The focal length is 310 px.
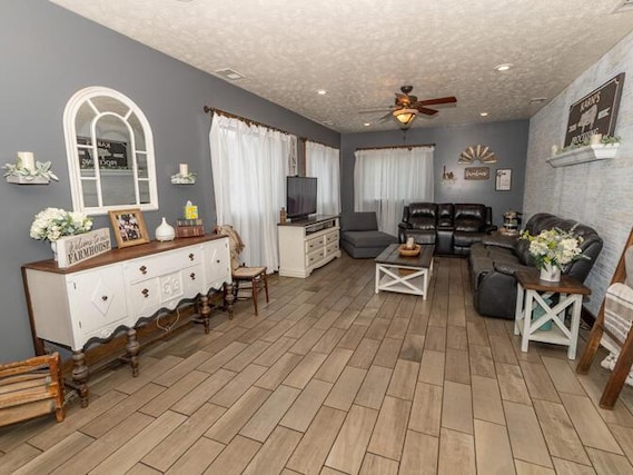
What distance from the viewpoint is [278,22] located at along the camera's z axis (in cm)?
248

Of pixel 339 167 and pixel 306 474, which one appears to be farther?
pixel 339 167

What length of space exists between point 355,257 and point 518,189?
148 inches

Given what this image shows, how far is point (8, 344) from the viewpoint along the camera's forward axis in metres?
2.22

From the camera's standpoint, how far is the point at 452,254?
600 centimetres

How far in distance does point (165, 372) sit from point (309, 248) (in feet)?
9.55

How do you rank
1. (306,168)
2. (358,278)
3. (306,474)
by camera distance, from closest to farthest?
(306,474)
(358,278)
(306,168)

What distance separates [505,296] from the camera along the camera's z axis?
3.13 m

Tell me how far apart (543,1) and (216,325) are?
3906 mm

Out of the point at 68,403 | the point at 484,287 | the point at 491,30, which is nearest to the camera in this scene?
the point at 68,403

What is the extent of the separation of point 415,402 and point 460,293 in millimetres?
2380

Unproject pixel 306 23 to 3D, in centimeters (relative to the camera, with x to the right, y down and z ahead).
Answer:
(-7, -172, 249)

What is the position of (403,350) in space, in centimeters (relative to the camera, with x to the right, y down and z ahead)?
(76, 99, 265)

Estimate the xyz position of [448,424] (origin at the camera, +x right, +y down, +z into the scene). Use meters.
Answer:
(0.80, 1.12, 1.80)

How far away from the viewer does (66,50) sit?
94.8 inches

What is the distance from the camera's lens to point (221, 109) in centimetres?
387

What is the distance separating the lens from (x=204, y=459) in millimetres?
1648

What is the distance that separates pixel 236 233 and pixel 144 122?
1.48 m

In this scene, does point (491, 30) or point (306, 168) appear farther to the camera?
point (306, 168)

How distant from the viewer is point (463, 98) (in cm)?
450

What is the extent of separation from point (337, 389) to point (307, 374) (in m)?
0.29

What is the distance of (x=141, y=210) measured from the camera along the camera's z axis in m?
3.00

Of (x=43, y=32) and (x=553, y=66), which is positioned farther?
(x=553, y=66)
